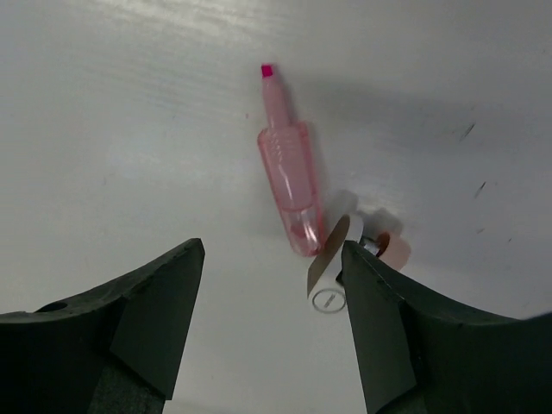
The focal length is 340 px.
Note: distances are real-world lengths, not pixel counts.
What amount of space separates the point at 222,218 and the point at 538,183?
0.596ft

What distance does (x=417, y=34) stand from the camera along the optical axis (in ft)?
0.503

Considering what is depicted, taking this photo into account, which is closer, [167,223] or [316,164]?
[316,164]

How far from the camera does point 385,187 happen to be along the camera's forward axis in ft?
0.634

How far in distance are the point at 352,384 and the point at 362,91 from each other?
0.242 meters

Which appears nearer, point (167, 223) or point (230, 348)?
point (167, 223)

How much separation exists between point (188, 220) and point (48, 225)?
0.335 ft

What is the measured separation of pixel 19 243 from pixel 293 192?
20.7 cm

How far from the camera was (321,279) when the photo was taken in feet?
0.654

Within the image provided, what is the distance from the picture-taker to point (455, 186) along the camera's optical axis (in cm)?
18.9

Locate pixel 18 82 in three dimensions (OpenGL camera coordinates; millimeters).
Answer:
(-145, 67, -183)

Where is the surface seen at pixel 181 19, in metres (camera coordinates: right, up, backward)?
(-0.048, 0.088, -0.160)

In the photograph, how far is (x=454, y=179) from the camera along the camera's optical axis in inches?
7.35

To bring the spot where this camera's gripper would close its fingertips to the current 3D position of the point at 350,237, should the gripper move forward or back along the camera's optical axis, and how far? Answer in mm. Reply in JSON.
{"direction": "forward", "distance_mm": 39}

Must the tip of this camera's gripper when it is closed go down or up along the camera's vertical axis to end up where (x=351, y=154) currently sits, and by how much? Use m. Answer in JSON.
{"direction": "up", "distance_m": 0.046}

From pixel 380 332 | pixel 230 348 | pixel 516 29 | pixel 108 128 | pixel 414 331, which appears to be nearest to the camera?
pixel 414 331

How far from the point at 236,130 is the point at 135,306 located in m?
0.121

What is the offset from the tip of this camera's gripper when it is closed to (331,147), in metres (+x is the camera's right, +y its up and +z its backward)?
(0.032, 0.050, -0.035)

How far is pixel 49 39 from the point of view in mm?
170

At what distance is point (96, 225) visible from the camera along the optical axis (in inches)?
8.96

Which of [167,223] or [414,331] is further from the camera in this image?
[167,223]

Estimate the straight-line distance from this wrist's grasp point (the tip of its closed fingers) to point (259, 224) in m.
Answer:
0.066

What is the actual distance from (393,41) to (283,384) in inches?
10.96

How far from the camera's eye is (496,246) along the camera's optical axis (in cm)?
20.6

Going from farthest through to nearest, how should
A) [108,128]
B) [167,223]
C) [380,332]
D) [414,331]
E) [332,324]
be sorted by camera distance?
[332,324] > [167,223] > [108,128] > [380,332] > [414,331]

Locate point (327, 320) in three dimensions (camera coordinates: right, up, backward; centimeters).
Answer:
(3.3, -8.6, -25.2)

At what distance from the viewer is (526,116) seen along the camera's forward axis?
16.7 centimetres
